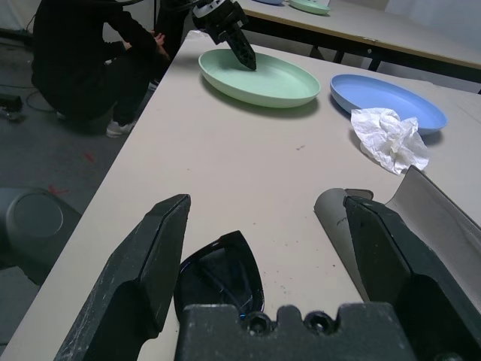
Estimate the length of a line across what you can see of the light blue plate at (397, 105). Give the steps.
Real size ≈ 18.2 cm
Opposite edges: (331, 85), (446, 121)
Size in pixels = √((446 - 331)² + (121 - 85)²) = 121 px
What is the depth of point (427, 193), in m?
0.230
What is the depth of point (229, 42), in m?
0.476
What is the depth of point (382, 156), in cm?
35.1
